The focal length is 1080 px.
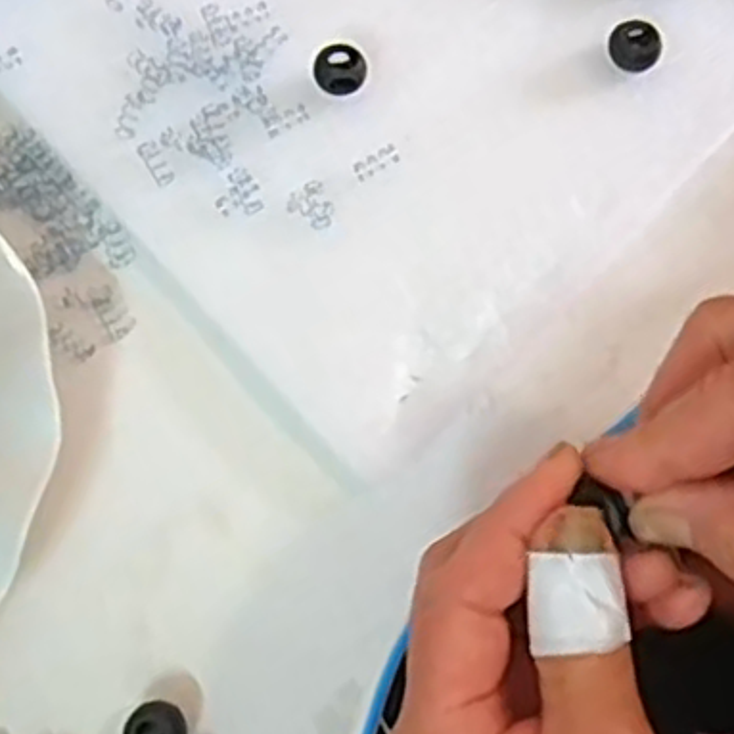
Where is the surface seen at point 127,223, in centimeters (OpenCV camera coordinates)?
(-8.2, -4.9, 36.9)

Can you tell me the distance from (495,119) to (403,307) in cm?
7.3

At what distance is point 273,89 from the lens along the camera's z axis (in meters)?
0.368

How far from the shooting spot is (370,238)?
0.358 meters

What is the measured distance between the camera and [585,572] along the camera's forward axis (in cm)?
26.1

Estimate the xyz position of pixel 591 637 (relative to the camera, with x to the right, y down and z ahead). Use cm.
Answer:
(5.3, 6.3, 26.2)

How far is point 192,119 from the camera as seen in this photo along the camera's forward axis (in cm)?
36.7

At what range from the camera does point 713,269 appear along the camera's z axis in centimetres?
36.1

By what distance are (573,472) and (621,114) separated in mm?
151

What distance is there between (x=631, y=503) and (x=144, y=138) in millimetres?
205

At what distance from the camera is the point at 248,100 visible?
0.368 meters

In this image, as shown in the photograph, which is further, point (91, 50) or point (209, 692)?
point (91, 50)

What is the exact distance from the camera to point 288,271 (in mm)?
357

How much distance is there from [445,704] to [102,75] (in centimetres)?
24.0

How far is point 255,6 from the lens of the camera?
14.81 inches

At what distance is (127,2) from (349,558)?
8.25 inches

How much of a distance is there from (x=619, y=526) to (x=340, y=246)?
0.453 ft

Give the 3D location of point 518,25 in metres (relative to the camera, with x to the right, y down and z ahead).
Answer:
(0.054, -0.121, 0.372)

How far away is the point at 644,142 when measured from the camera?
14.25 inches
